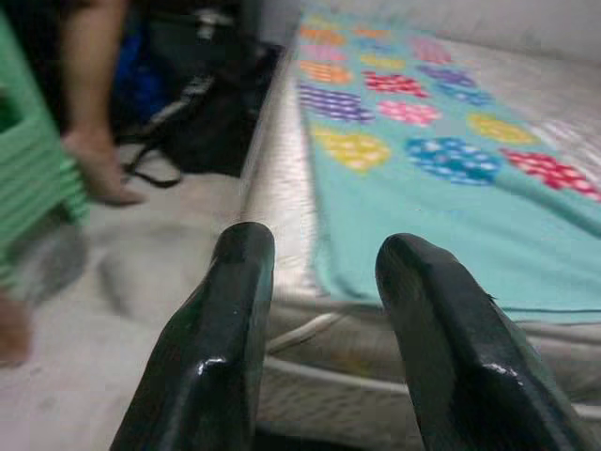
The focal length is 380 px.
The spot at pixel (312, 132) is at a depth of 58.3 cm.
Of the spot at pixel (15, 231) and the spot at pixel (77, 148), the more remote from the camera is the spot at pixel (77, 148).
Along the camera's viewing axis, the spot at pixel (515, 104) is 89.9 cm out.
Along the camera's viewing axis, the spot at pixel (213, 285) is 7.0 cm out.
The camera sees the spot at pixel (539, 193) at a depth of 52.0 cm.
